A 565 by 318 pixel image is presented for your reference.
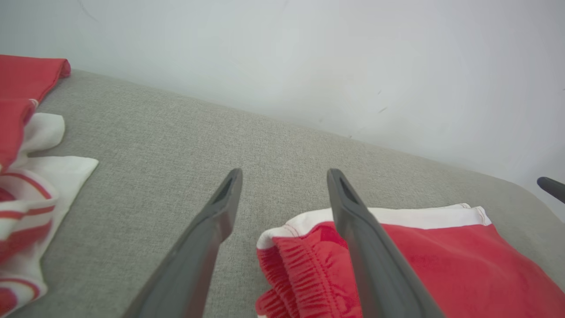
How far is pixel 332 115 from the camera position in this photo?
18.31 inches

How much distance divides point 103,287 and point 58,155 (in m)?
0.111

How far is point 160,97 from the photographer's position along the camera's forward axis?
0.847 ft

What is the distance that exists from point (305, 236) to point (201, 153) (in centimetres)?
12.9

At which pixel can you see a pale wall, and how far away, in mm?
(309,66), 392 mm

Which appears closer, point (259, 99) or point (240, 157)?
point (240, 157)

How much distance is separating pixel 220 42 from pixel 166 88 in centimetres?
14.8

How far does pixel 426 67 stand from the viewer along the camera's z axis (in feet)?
1.306

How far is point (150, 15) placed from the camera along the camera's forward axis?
0.332 m

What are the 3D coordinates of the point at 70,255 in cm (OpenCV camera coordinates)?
(-12.1, 5.9, 11.8)

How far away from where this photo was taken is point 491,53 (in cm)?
37.9

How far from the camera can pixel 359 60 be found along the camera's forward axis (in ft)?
1.268

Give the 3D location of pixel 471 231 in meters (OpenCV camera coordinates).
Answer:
(0.206, 0.086, 0.226)

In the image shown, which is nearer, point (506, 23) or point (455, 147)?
point (506, 23)

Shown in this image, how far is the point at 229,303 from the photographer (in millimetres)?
126

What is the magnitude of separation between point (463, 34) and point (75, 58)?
68.9 centimetres

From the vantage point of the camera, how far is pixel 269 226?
0.552ft

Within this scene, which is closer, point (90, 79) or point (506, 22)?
point (90, 79)
